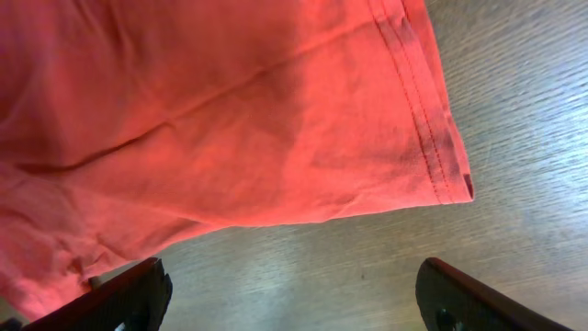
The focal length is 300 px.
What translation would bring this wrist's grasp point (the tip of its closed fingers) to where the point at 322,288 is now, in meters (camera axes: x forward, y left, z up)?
(0.148, -0.025, -0.066)

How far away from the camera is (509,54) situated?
139mm

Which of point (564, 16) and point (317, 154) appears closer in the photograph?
point (564, 16)

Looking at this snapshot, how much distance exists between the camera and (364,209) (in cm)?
19.4

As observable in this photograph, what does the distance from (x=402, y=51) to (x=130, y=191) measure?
23.9 centimetres

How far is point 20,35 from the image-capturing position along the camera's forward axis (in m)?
0.220

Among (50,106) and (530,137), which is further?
(50,106)

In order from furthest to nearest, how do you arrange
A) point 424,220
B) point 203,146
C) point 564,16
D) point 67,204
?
point 67,204 → point 203,146 → point 424,220 → point 564,16

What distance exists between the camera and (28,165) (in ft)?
0.944

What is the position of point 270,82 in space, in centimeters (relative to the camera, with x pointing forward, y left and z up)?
(18.0, 1.3, 4.9)

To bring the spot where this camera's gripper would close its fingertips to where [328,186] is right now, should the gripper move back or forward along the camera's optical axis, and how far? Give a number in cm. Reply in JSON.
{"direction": "forward", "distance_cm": 10.0}

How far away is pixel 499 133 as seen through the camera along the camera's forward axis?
0.155 meters

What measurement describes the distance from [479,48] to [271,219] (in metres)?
0.163

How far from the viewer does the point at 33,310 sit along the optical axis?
1.446 ft

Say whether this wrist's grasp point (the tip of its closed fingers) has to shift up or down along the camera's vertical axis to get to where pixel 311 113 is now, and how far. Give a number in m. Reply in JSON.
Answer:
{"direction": "up", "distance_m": 0.065}

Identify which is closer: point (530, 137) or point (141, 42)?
point (530, 137)

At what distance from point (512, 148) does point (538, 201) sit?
0.036 meters

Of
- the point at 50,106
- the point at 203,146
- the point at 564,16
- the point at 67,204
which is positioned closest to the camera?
the point at 564,16

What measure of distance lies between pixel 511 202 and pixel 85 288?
44.5 cm

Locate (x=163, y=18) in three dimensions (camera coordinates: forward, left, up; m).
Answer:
(0.182, 0.078, 0.090)

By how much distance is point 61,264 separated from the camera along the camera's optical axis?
1.170ft

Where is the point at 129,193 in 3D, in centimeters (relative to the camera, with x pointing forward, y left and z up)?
(26.1, 14.3, -2.6)

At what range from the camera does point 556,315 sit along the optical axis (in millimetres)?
188

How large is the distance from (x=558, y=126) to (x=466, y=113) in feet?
0.137

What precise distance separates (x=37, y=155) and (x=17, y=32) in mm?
111

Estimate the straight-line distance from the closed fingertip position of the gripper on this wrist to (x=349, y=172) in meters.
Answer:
0.103

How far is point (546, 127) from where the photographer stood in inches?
5.80
